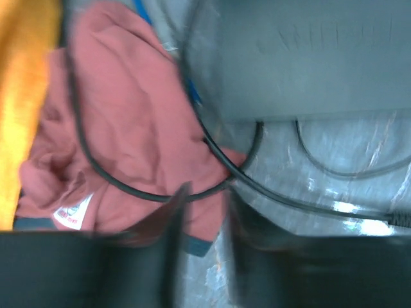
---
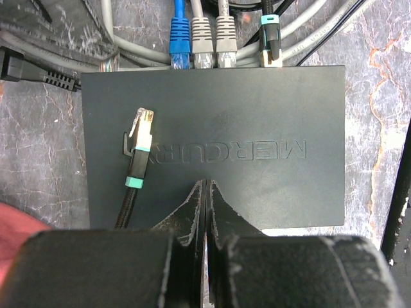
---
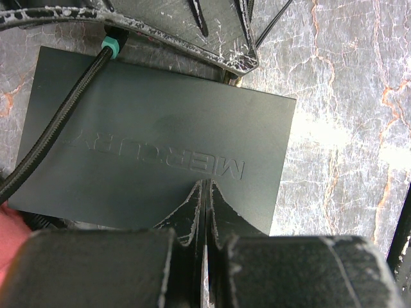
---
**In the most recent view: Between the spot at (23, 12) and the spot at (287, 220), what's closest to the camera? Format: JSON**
{"value": "spot at (23, 12)"}

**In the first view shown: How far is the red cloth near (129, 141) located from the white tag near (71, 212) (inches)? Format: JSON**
{"value_in": 3.5}

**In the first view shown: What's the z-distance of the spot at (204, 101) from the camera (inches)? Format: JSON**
{"value_in": 8.8}

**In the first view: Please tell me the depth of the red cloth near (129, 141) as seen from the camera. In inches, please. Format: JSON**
{"value_in": 8.8}

